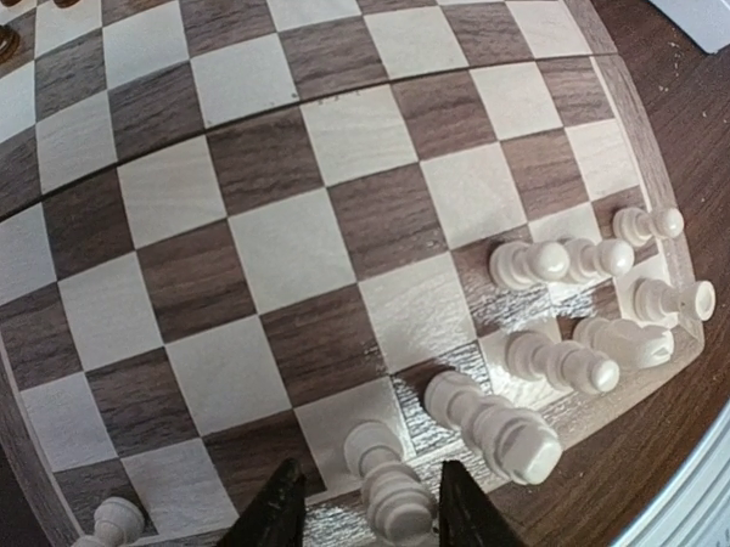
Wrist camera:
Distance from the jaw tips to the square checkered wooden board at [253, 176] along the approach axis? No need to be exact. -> 5 centimeters
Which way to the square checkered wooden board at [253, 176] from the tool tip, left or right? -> left
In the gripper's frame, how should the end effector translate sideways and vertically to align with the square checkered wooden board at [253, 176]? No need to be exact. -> left: 4 centimeters / up: 6 centimeters
